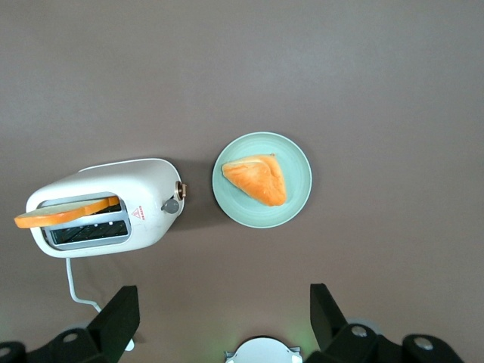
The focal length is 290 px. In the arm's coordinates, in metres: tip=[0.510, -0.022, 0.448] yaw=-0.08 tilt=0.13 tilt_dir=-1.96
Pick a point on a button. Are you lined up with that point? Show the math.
Button: at (171, 205)
Spot straight below the gripper: (249, 153)
Error right in the image ≈ -0.125 m
Error up in the image ≈ -0.062 m
Image right, in the arm's axes = (cos(yaw), sin(yaw)) = (cos(-0.08), sin(-0.08)) = (0.997, -0.080)
Image up, in the arm's axes = (-sin(yaw), cos(yaw)) = (0.080, 0.997)
Move = error right × image right + error up × image up = -0.125 × (0.997, -0.080) + (-0.062) × (0.080, 0.997) = (-0.130, -0.052) m
Target = tip + move = (0.510, -0.022) + (-0.130, -0.052) = (0.380, -0.074) m
Length of the move = √((-0.130)² + (-0.052)²) = 0.140 m
Lined up (within 0.02 m)? 0.140 ≥ 0.02, so no
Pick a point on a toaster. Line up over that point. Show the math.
Toaster: at (144, 189)
Spot straight below the gripper: (249, 153)
Error right in the image ≈ -0.163 m
Error up in the image ≈ -0.031 m
Image right, in the arm's axes = (cos(yaw), sin(yaw)) = (cos(-0.08), sin(-0.08)) = (0.997, -0.080)
Image up, in the arm's axes = (-sin(yaw), cos(yaw)) = (0.080, 0.997)
Move = error right × image right + error up × image up = -0.163 × (0.997, -0.080) + (-0.031) × (0.080, 0.997) = (-0.165, -0.018) m
Target = tip + move = (0.510, -0.022) + (-0.165, -0.018) = (0.345, -0.040) m
Length of the move = √((-0.165)² + (-0.018)²) = 0.166 m
Already lined up (within 0.02 m)? 0.166 ≥ 0.02, so no
